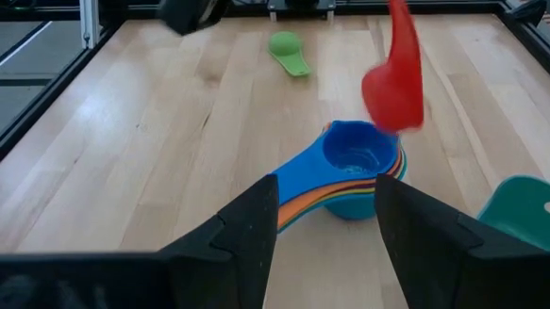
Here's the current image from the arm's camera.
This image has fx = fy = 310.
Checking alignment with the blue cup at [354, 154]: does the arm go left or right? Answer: right
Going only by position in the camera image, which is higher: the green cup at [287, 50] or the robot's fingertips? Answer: the green cup at [287, 50]
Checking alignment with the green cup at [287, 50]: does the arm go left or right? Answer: left
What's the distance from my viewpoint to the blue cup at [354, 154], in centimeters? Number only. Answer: 29.5
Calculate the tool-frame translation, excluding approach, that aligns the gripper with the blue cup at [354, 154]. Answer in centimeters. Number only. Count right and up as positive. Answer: [4.0, -6.3]
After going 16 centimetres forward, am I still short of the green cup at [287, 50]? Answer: yes
